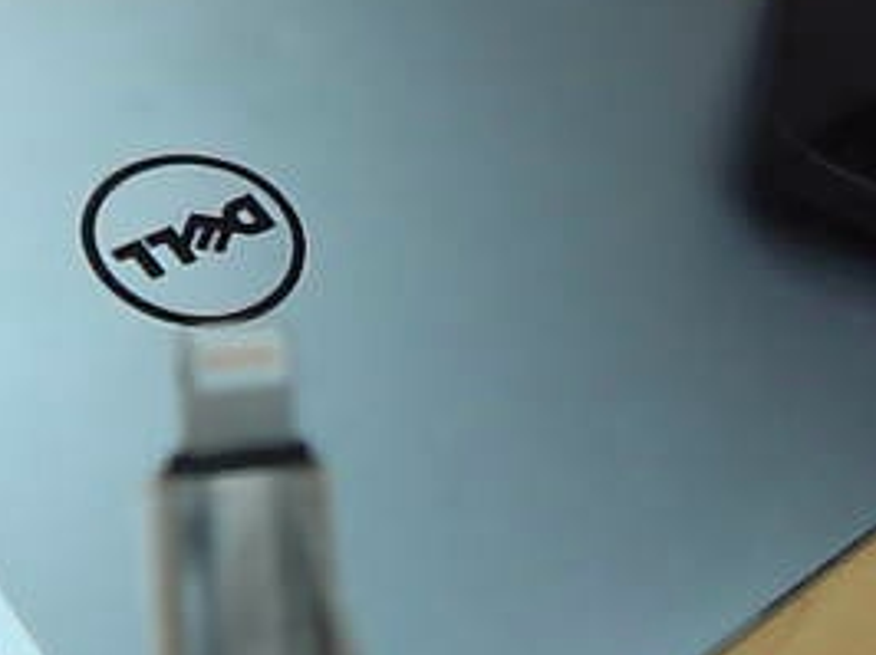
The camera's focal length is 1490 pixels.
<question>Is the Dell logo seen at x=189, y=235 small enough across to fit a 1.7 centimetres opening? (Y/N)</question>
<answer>N.</answer>
